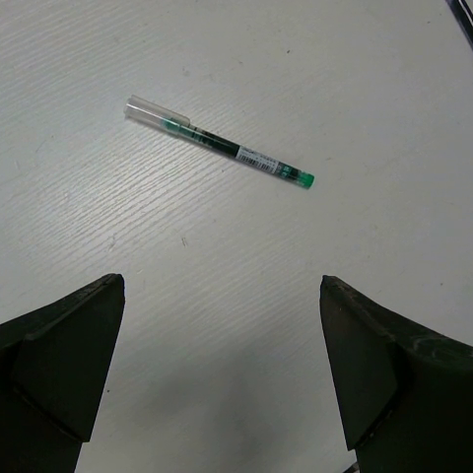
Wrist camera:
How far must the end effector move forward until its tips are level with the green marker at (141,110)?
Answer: about 16.0 cm
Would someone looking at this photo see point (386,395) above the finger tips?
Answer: no
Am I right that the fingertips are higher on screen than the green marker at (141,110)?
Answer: no
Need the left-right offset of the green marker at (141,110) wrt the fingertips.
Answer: 6.1 cm to the left
